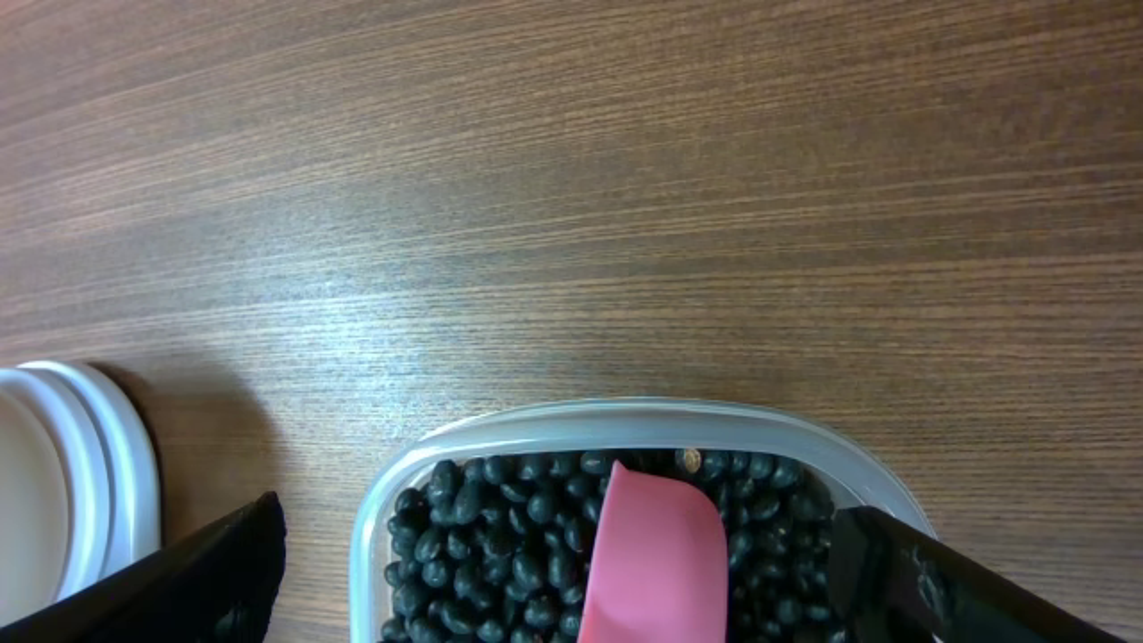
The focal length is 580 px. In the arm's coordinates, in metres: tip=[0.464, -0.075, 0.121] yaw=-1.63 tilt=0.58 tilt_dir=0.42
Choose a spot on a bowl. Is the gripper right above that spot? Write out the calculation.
Bowl: pixel (640, 422)
Spot straight below the gripper: (643, 461)
Error right in the picture ≈ 0.002 m
Error up in the picture ≈ 0.013 m
Picture right, in the arm's axes = (cos(yaw), sin(yaw)) = (cos(-1.63), sin(-1.63)) = (-0.059, -0.998)
Picture up, in the arm's axes = (-sin(yaw), cos(yaw)) = (0.998, -0.059)
Move = error right · picture right + error up · picture up = 0.002 · (-0.059, -0.998) + 0.013 · (0.998, -0.059) = (0.013, -0.003) m
Target = tip + move = (0.464, -0.075) + (0.013, -0.003) = (0.477, -0.078) m
Distance to move = √(0.013² + (-0.003)²) = 0.013 m
Lined up (within 0.02 m)? 0.013 < 0.02, so yes
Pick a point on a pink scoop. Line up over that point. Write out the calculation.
Pink scoop: pixel (656, 581)
Spot straight below the gripper: (643, 461)
Error right in the picture ≈ 0.007 m
Error up in the picture ≈ -0.025 m
Picture right, in the arm's axes = (cos(yaw), sin(yaw)) = (cos(-1.63), sin(-1.63)) = (-0.059, -0.998)
Picture up, in the arm's axes = (-sin(yaw), cos(yaw)) = (0.998, -0.059)
Move = error right · picture right + error up · picture up = 0.007 · (-0.059, -0.998) + (-0.025) · (0.998, -0.059) = (-0.025, -0.006) m
Target = tip + move = (0.464, -0.075) + (-0.025, -0.006) = (0.439, -0.081) m
Distance to move = √((-0.025)² + (-0.006)²) = 0.026 m
Lined up already (within 0.02 m)? 0.026 ≥ 0.02, so no
